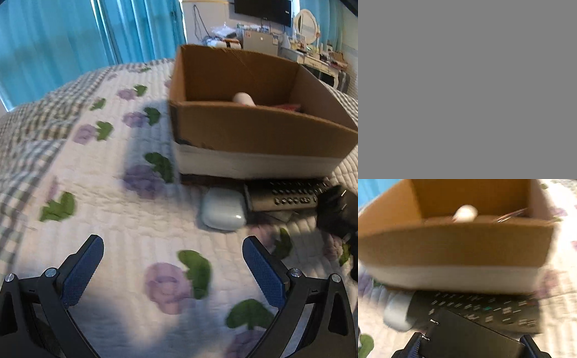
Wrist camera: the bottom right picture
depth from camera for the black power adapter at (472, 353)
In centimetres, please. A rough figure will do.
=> approximately 9 cm
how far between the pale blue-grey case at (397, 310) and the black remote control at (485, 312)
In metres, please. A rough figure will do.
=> approximately 0.11 m
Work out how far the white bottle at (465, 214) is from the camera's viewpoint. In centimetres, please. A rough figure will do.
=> approximately 25 cm
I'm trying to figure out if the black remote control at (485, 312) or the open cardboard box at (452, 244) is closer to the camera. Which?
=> the open cardboard box
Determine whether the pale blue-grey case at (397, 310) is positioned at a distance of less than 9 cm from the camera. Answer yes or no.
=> no
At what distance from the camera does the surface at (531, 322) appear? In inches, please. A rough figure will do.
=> approximately 5 in
